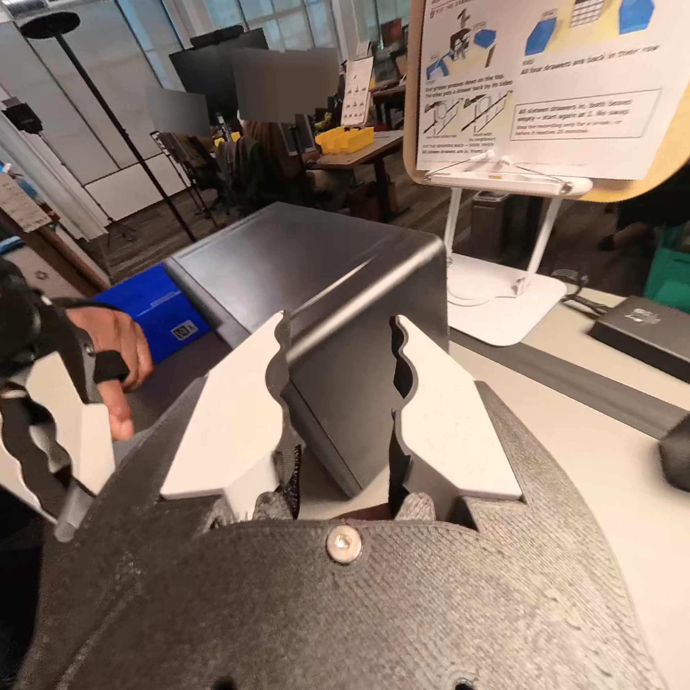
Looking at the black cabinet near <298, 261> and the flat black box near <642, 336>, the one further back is the flat black box.
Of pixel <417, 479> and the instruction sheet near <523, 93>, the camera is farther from the instruction sheet near <523, 93>.
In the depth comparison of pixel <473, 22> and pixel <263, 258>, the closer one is pixel <263, 258>.
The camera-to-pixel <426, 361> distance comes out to 0.10 m.
